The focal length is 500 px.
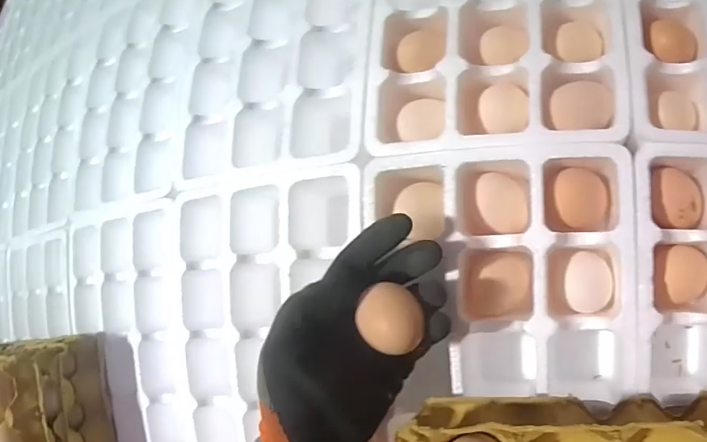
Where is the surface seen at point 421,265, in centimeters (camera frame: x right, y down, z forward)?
(4.2, 2.8, 30.5)

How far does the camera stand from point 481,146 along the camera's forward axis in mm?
327

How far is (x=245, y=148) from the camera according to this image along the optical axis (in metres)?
0.406

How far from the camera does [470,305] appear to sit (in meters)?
0.338

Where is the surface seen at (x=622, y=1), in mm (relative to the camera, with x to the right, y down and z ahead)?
(175, -172, 304)

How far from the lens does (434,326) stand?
28.1 cm

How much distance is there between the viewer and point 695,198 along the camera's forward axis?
28.8 centimetres

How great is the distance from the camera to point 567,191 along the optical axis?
12.53 inches

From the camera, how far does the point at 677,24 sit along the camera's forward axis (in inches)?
11.79

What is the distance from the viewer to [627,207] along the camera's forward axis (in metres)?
0.286

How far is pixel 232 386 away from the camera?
0.393m
